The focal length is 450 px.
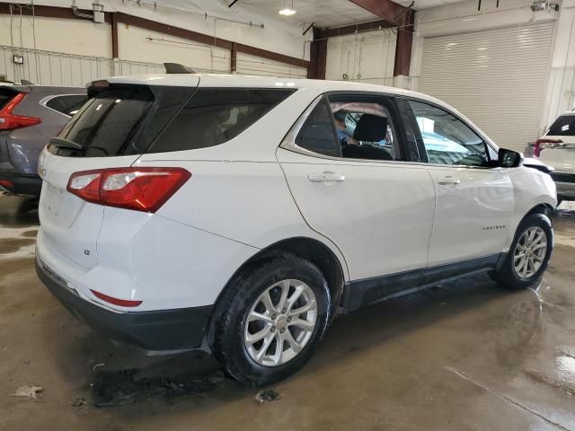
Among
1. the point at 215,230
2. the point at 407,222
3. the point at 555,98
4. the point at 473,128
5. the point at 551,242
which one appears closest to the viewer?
the point at 215,230

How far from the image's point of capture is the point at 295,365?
7.92ft

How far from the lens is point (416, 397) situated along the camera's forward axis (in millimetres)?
2332

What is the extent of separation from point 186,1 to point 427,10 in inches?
246

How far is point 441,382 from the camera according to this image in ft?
8.15

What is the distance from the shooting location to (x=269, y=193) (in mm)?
2094

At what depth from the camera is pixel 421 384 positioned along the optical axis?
245 centimetres

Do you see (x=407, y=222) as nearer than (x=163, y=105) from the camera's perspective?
No

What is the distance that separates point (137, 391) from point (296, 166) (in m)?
1.40

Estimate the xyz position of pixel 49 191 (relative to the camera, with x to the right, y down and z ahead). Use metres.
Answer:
(-1.23, -0.12, 2.30)

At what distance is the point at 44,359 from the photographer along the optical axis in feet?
8.32

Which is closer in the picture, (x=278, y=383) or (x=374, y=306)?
(x=278, y=383)

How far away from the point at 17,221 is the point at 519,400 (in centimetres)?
569

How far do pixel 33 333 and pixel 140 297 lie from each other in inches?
57.5

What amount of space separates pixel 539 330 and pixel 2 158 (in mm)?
5299

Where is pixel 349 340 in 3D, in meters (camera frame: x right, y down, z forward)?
(0.40, 0.82, 2.91)

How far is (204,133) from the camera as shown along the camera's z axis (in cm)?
203

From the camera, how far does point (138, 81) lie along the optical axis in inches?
86.0

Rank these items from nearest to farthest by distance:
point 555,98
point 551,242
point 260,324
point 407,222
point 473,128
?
point 260,324, point 407,222, point 473,128, point 551,242, point 555,98

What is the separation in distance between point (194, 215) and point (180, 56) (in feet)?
35.3

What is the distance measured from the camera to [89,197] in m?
1.88

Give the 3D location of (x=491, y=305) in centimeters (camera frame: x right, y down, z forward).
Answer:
(166, 73, 362)
